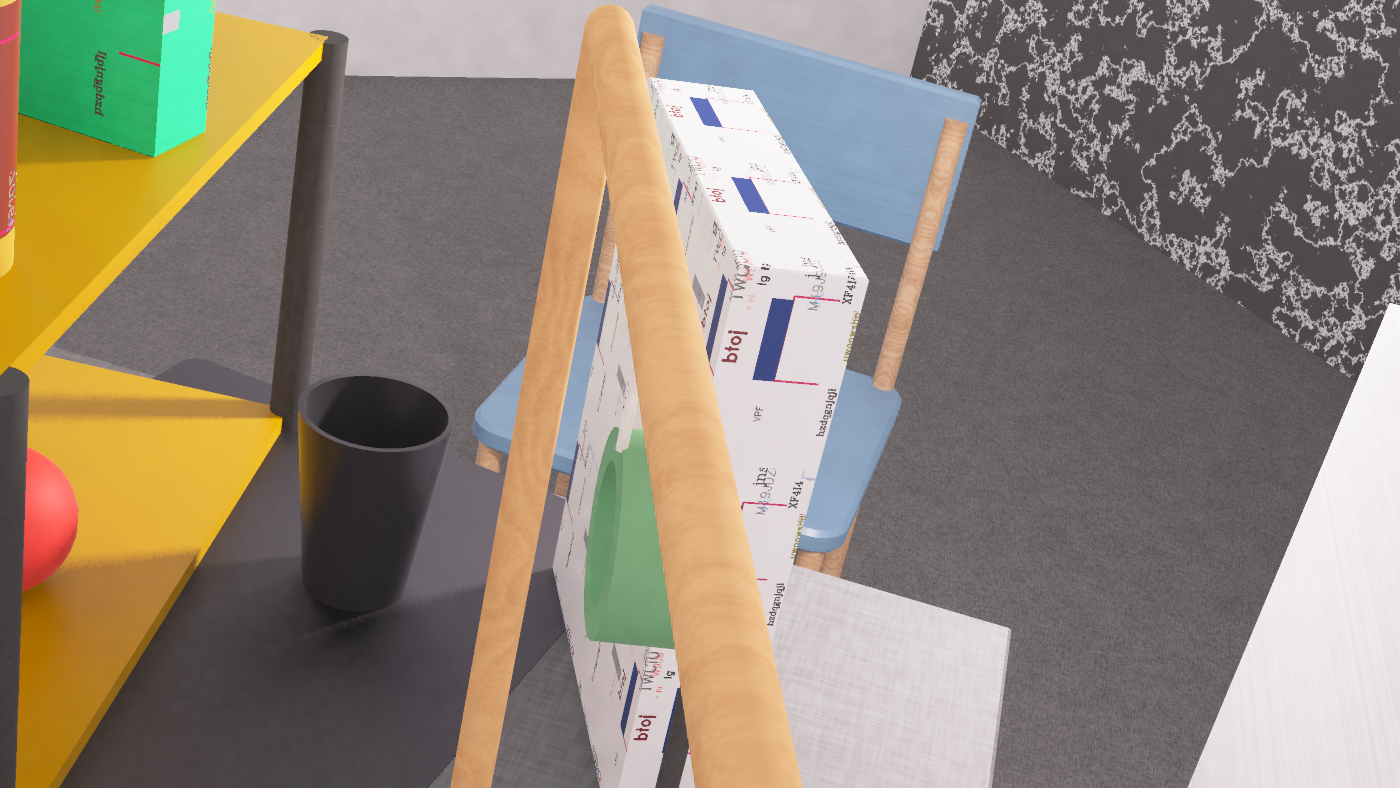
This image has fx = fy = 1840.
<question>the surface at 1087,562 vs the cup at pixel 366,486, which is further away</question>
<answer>surface at 1087,562</answer>
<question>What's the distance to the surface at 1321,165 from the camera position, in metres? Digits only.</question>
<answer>3.88</answer>
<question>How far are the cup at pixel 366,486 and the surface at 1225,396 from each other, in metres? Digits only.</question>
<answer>3.05</answer>
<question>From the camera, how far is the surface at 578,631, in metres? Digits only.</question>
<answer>0.88</answer>
